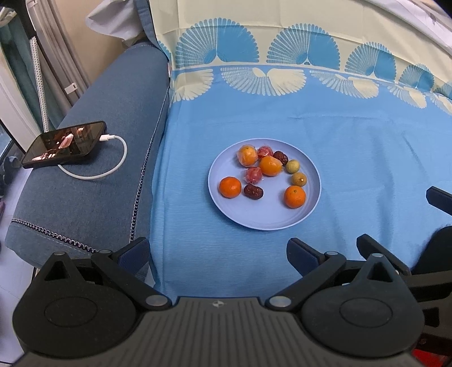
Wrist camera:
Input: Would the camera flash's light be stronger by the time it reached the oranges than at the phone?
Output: no
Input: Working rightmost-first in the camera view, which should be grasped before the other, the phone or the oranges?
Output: the oranges
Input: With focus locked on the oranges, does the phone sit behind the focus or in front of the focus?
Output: in front of the focus
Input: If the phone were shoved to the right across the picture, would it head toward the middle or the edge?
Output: the middle
